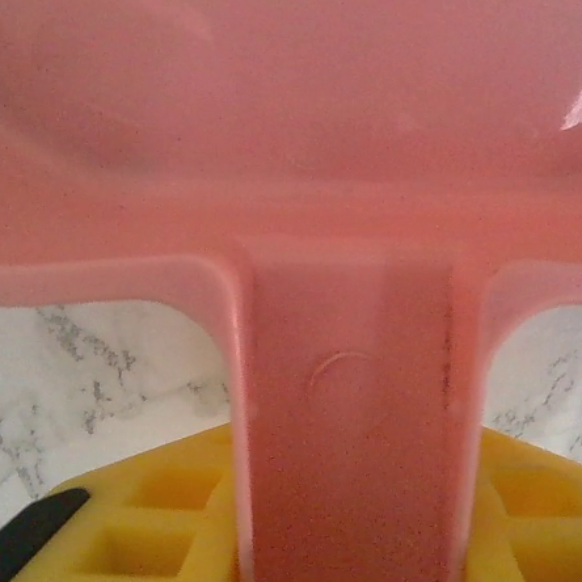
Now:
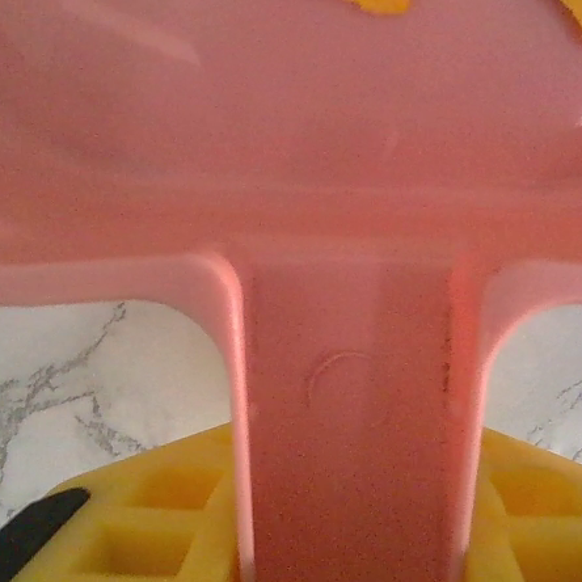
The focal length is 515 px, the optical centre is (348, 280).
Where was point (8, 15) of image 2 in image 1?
out of view
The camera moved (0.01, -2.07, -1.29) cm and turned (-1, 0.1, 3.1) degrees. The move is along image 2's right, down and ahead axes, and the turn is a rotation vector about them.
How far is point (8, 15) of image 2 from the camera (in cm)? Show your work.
In image 1: out of view, so can't triangulate
Depth by eye ≈ 7.2 cm
